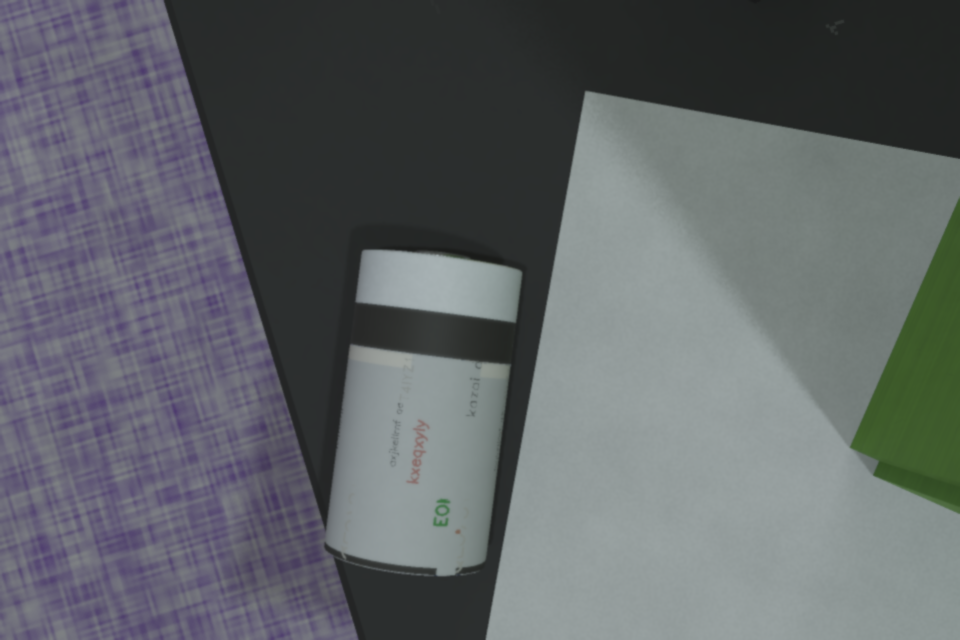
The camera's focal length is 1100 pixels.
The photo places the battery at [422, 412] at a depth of 0.209 m.
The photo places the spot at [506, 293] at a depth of 0.216 m.
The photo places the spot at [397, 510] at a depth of 0.209 m.
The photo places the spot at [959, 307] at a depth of 0.216 m.
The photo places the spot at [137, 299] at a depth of 0.941 m.
